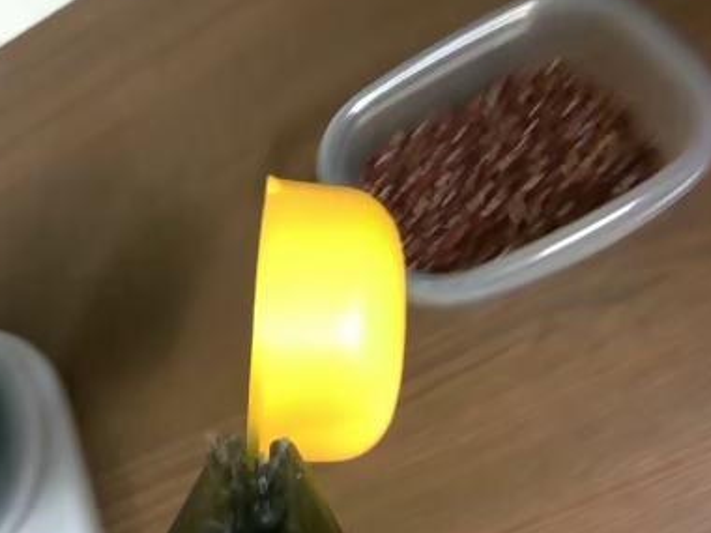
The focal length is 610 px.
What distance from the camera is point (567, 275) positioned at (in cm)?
32.9

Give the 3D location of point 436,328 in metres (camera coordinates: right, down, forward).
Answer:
(0.042, 0.032, 0.333)

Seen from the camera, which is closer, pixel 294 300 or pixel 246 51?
pixel 294 300

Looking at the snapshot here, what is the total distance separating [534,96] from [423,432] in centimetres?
17.7

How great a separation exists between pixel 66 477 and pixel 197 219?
17.2cm

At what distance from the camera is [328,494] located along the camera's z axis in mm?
314

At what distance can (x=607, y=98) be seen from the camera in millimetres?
312

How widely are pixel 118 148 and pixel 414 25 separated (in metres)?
0.222

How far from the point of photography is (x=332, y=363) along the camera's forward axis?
4.34 inches

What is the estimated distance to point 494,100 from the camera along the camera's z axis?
1.050 ft

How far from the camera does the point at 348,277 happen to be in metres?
0.113

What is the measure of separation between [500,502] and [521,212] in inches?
5.36

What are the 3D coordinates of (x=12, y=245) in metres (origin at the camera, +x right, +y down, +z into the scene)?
(-0.249, -0.015, 0.410)

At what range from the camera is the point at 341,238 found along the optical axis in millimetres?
117

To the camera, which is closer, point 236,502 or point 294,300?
point 236,502

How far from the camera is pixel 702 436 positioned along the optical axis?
0.967 ft

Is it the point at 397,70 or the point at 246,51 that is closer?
the point at 397,70

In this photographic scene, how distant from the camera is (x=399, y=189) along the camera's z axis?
311 mm

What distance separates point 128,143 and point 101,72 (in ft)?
0.257

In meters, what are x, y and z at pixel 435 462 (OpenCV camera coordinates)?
(0.038, 0.096, 0.310)

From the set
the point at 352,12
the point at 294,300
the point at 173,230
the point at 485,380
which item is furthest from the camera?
the point at 352,12

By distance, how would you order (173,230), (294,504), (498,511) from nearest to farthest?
(294,504), (498,511), (173,230)

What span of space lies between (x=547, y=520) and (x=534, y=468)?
0.023 metres
